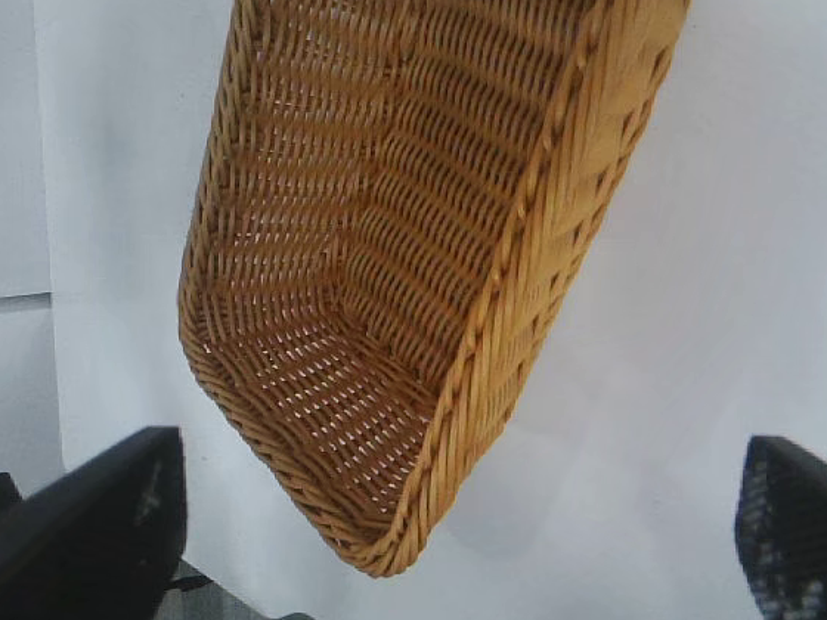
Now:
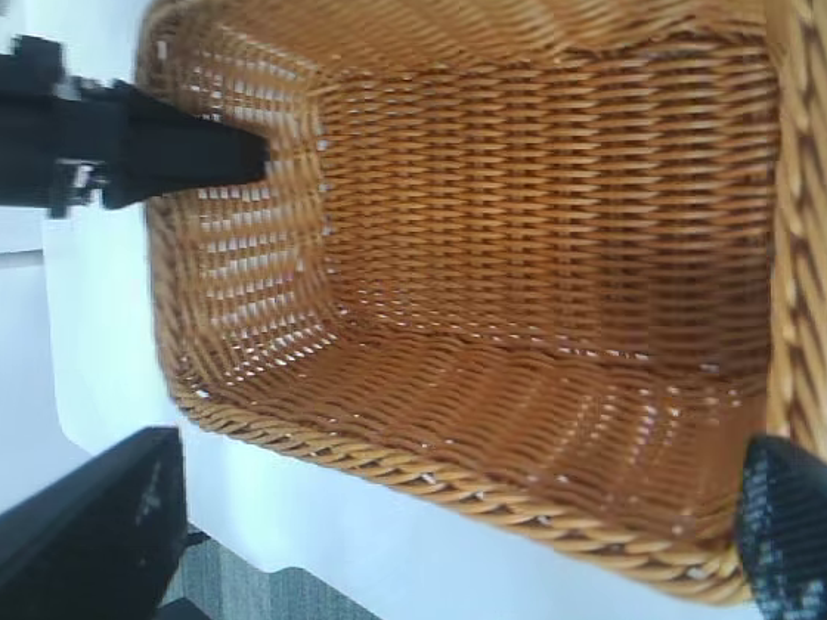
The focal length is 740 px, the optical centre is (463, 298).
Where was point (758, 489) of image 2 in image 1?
on the gripper
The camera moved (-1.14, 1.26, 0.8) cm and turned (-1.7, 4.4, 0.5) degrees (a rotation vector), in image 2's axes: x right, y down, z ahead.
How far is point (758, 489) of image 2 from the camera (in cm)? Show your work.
Match in image 1: it moves with the camera, so can't triangulate
Estimated depth ≈ 11.3 cm
